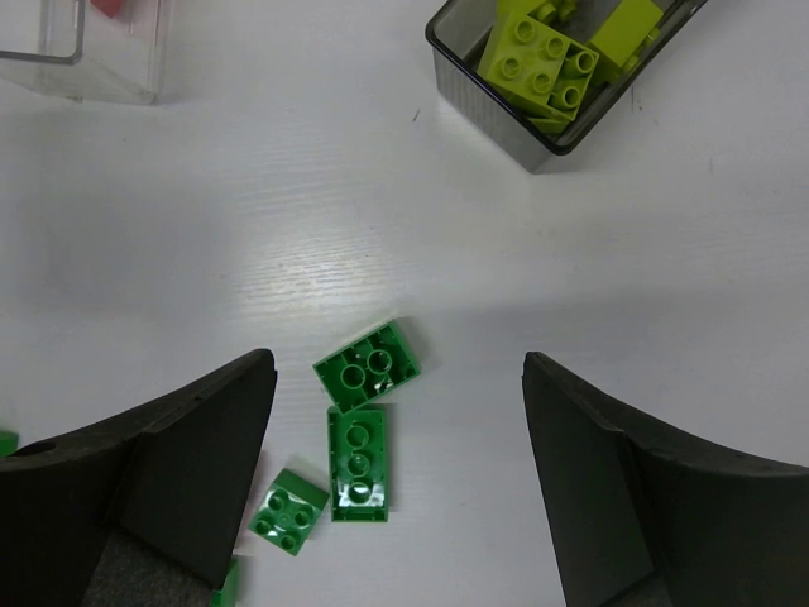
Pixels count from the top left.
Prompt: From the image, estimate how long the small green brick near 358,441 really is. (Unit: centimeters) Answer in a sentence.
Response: My estimate is 6.1 centimetres.

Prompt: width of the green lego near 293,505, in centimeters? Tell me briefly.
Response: roughly 2.9 centimetres

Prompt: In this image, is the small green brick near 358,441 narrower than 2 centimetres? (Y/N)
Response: N

